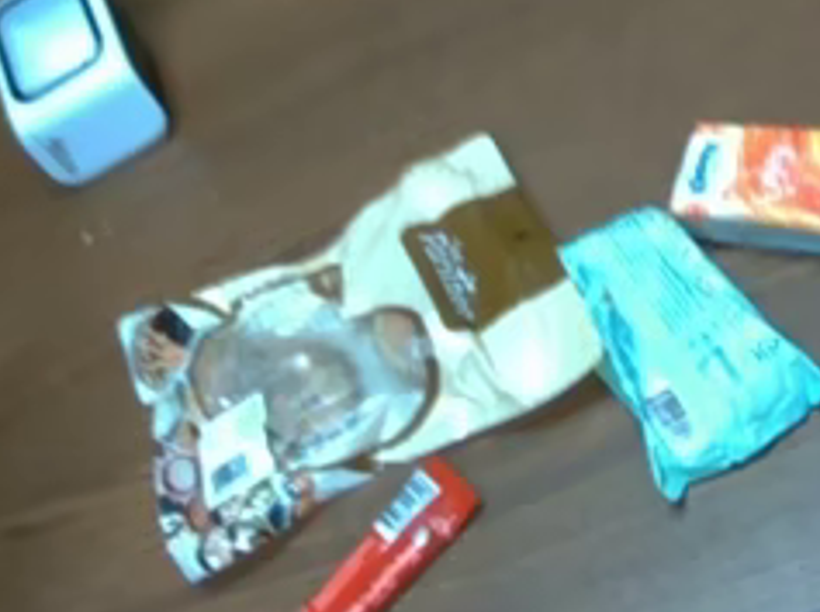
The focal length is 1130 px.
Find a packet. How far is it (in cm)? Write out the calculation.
Position in the image: (351, 357)
Edge pixels: (158, 450), (554, 245)
Apparent size = √((554 - 158)² + (450 - 245)²) = 446 px
Real size ≈ 22.1 cm
Distance = focal length × real size / apparent size = 1130 × 22.1 / 446 = 56.0 cm
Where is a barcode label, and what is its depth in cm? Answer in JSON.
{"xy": [420, 492], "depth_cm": 50.0}
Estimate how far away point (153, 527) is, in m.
0.568
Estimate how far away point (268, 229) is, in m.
0.651
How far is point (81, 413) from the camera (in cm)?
63.7
